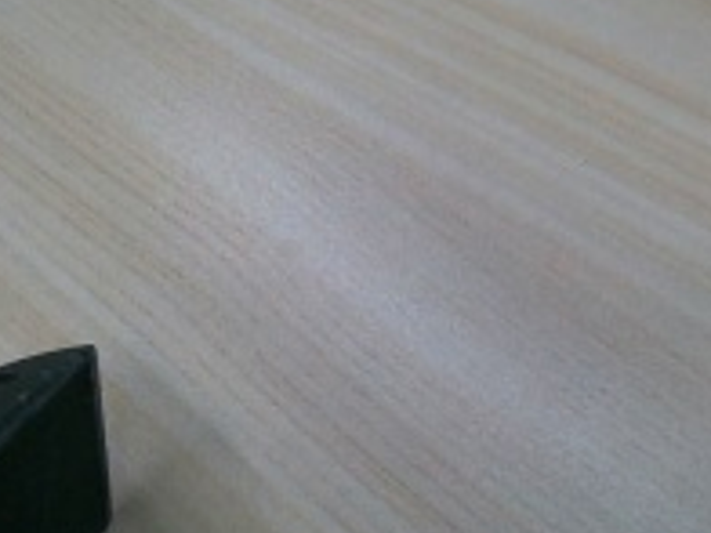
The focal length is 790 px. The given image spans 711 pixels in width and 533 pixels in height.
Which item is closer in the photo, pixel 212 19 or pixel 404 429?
pixel 404 429

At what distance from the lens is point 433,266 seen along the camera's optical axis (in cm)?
11.5

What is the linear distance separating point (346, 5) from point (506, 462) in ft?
0.28

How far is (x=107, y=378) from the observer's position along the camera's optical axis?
4.31 inches

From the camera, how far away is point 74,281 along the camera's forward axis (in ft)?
0.39

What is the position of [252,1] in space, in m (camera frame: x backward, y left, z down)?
(-0.145, 0.018, -0.047)

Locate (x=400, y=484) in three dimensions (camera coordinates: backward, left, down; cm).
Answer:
(-9.9, -0.6, 2.8)

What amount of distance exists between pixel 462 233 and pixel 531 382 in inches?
1.00

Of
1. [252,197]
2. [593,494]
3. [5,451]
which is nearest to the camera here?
[5,451]

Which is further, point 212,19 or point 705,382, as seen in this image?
point 212,19

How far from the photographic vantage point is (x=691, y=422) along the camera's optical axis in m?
0.10

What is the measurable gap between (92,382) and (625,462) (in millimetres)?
66

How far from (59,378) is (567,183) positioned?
8.0 centimetres

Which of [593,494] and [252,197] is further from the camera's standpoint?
[252,197]

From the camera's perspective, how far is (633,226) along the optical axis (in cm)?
11.7

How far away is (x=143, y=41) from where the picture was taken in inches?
5.55

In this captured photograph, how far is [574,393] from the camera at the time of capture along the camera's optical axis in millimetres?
104

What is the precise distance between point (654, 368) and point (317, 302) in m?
0.05

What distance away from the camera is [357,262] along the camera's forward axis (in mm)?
116

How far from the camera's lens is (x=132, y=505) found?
10.0cm

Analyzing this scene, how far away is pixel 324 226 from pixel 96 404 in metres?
0.05

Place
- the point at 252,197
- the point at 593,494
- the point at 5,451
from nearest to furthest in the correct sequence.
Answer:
1. the point at 5,451
2. the point at 593,494
3. the point at 252,197

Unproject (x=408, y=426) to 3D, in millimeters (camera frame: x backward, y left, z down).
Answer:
(-103, -7, 21)
